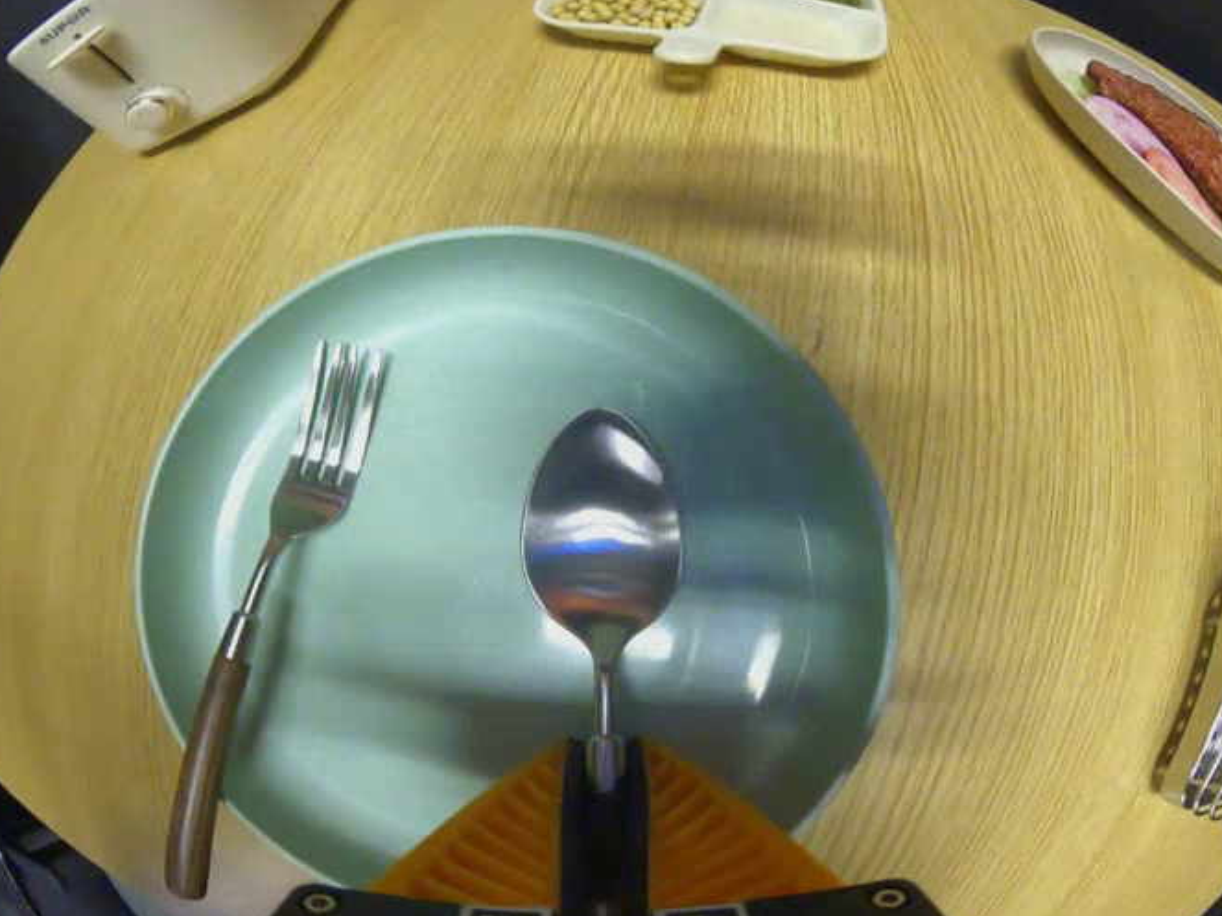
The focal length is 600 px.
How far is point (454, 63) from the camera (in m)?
0.211
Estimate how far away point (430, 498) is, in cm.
17.2
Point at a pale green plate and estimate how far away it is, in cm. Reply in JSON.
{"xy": [423, 681], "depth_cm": 16.7}
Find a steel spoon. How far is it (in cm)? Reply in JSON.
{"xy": [603, 515], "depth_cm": 15.6}
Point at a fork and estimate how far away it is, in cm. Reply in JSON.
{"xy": [349, 367], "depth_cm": 17.0}
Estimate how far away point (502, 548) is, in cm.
16.8
